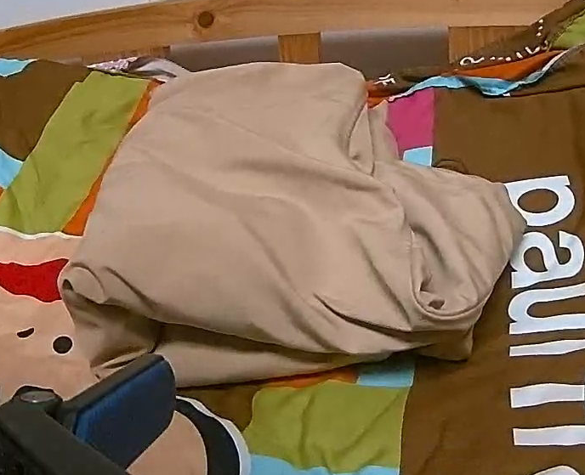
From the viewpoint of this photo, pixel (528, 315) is 36.2 cm away.
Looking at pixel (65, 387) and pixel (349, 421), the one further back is pixel (65, 387).
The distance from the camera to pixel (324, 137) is 43.4 cm.
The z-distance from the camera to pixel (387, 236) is 34.3 cm.
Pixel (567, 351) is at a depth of 32.3 cm.
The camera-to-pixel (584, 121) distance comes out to 47.2 cm.
